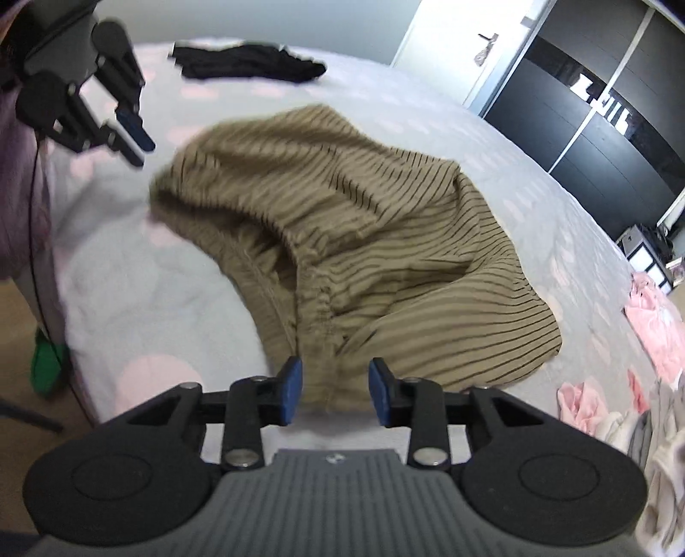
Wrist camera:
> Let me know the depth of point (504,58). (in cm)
172.3 centimeters.
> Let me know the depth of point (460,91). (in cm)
211.0 centimeters.
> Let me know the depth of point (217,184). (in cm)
32.3 centimeters.
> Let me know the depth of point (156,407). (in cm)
7.5 centimeters.
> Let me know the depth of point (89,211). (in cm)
28.3 centimeters.
